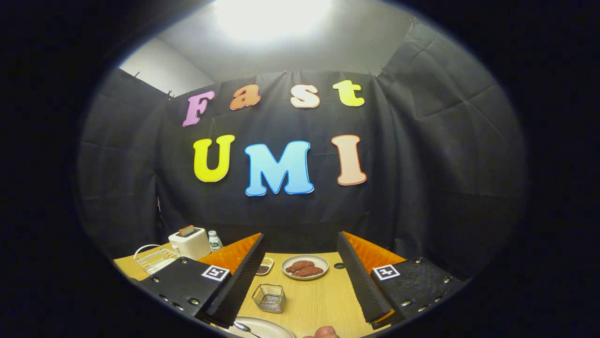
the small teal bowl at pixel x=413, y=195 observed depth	Not in the image.
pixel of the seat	Not visible.
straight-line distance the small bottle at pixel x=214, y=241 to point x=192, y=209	0.427 m.
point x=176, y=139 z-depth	0.816 m.
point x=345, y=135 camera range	0.829 m.
